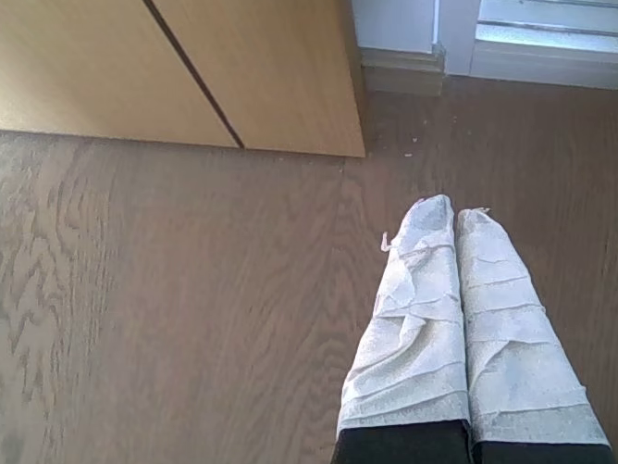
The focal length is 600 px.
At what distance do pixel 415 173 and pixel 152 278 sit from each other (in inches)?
13.66

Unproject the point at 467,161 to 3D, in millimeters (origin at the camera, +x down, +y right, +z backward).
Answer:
(-89, 199, -747)

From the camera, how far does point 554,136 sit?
73.9 centimetres

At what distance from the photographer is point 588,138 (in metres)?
0.731

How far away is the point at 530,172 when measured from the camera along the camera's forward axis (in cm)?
73.1

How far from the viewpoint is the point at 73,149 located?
0.826 meters

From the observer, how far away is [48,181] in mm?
820

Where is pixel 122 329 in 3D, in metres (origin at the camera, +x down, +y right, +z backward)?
(0.116, -0.219, -0.754)

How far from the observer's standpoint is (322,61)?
1.820 feet

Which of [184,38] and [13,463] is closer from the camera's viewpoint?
[184,38]

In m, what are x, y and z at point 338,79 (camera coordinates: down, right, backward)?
(-0.144, 0.029, -0.579)

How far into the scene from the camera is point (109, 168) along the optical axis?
2.666ft

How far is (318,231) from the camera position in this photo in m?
0.751

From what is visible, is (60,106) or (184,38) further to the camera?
(60,106)

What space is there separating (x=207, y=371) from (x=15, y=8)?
0.412 meters

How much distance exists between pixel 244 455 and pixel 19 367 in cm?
29.1

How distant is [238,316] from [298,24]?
0.363 metres

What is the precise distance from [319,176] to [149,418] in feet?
1.143

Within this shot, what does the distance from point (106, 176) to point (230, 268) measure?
0.670 ft

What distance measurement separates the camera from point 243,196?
777 millimetres
